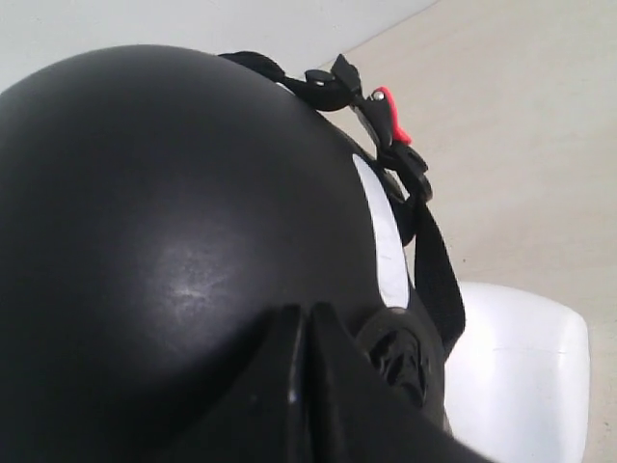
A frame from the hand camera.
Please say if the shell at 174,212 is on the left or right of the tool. Left
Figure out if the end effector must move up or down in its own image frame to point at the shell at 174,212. Up
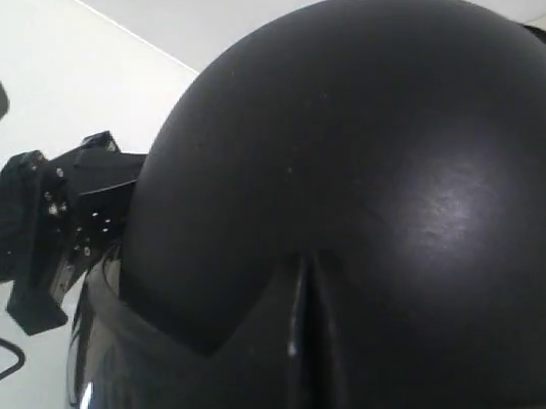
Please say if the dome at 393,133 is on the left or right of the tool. Right
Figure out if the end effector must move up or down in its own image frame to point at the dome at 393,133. Up
